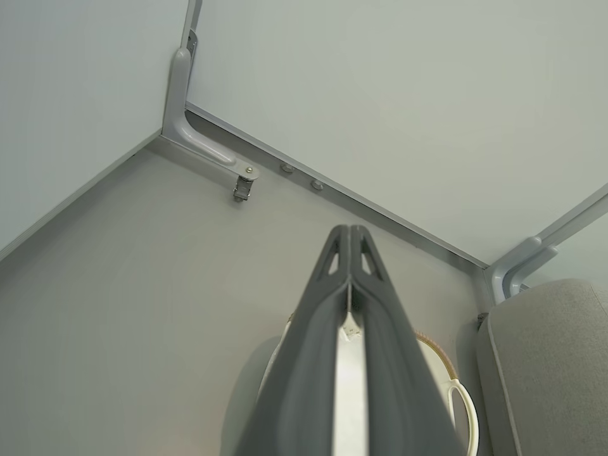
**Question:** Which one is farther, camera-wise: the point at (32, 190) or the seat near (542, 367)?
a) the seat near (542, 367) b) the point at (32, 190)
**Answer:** a

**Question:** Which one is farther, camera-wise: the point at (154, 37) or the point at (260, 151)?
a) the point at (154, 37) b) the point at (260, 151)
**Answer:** b

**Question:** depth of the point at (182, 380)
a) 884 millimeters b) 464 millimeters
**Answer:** b

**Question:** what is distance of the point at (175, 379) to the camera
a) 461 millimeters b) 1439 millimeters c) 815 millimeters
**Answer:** a

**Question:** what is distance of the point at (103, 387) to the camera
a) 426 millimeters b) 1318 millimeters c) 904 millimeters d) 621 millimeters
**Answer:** a

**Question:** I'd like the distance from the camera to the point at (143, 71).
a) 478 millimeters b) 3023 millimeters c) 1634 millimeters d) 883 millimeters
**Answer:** a

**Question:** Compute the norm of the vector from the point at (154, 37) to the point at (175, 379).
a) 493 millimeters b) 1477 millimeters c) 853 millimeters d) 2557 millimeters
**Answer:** a

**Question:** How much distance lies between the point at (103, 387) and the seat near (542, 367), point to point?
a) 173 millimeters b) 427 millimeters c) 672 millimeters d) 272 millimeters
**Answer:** c

